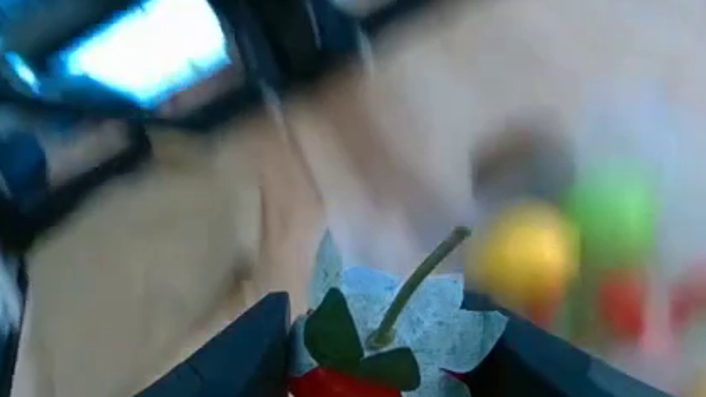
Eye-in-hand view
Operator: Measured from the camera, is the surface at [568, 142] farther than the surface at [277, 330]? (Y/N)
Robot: Y
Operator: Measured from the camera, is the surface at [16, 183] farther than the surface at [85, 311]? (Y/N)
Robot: Y
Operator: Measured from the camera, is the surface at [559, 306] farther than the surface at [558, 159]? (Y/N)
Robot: N
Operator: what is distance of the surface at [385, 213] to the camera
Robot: Around 16.5 inches.
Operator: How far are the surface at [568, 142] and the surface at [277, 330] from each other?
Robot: Roughly 14.1 inches.
